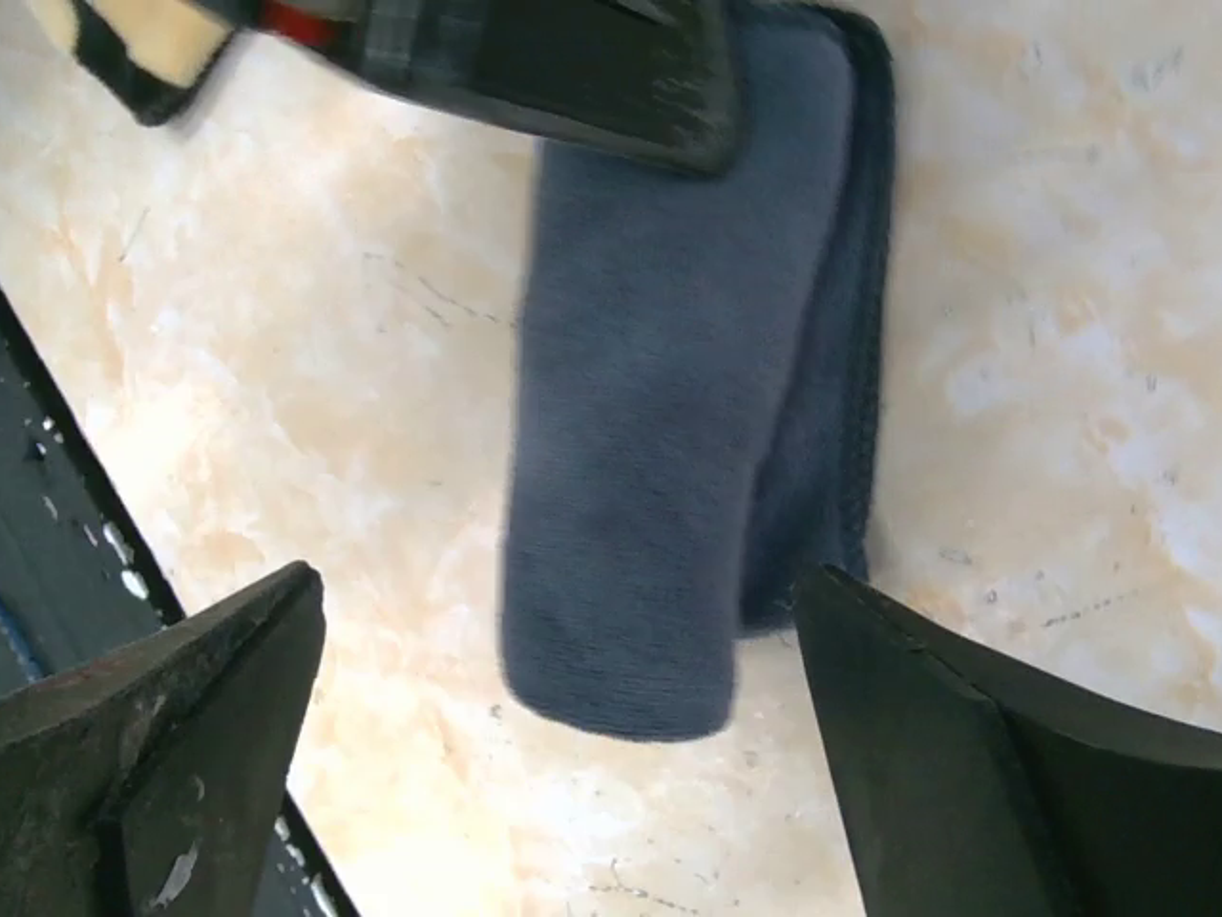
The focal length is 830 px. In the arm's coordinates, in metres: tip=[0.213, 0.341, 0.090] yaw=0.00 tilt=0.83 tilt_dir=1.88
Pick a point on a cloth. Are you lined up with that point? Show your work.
Cloth: pixel (707, 281)
Spot straight below the gripper: (602, 553)
Gap right in the picture ≈ 0.019 m
Gap up in the picture ≈ 0.056 m
Picture right, in the arm's axes = (cos(yaw), sin(yaw)) = (cos(0.00), sin(0.00)) = (1.000, 0.000)
Picture up, in the arm's axes = (-sin(yaw), cos(yaw)) = (0.000, 1.000)
Move = gap right * picture right + gap up * picture up = 0.019 * (1.000, 0.000) + 0.056 * (0.000, 1.000) = (0.019, 0.056) m
Target = tip + move = (0.213, 0.341) + (0.019, 0.056) = (0.232, 0.397) m
Length of the move = sqrt(0.019^2 + 0.056^2) = 0.059 m
Lined up (within 0.02 m)? 0.059 >= 0.02, so no
